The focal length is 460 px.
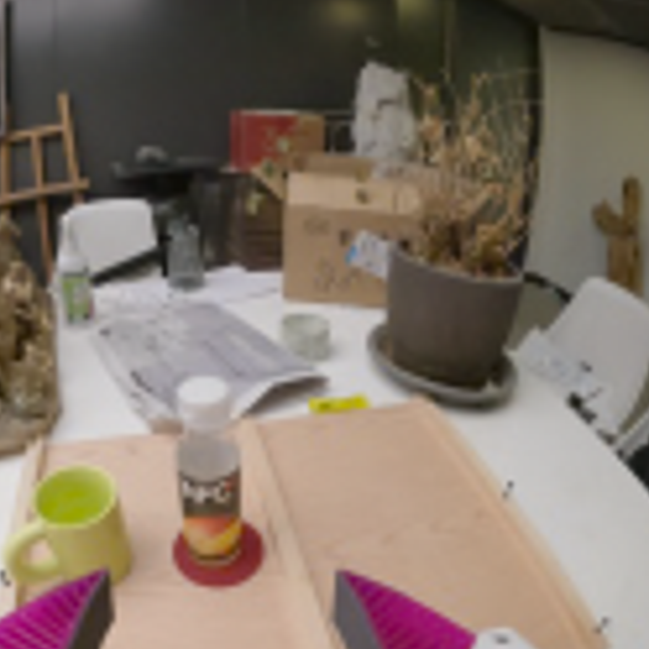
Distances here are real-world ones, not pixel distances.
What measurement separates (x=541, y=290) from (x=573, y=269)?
1.432 ft

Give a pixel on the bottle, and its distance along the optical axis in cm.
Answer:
(211, 473), 33.7 cm

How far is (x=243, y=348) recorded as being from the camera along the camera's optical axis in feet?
2.475

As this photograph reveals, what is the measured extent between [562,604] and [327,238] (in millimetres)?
785

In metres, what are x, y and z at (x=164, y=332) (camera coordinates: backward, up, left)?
(-0.798, -0.010, 0.288)

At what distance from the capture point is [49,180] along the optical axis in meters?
2.017

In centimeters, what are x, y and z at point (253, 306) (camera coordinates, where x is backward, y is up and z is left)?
(-96.8, 4.1, 14.8)

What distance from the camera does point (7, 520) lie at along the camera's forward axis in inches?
14.88

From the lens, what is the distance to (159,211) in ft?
6.638

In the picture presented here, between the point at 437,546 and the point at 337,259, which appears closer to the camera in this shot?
the point at 437,546

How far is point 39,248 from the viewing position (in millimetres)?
2108

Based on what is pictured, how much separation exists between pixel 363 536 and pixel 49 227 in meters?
2.354

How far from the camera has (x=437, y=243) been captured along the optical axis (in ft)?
2.266

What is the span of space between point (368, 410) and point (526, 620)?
37.0 centimetres

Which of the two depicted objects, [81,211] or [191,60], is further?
[191,60]

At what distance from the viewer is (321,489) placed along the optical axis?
0.498 meters

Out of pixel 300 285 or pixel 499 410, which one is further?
pixel 300 285

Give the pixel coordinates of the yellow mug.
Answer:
(70, 526)

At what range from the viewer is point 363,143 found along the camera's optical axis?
2320mm
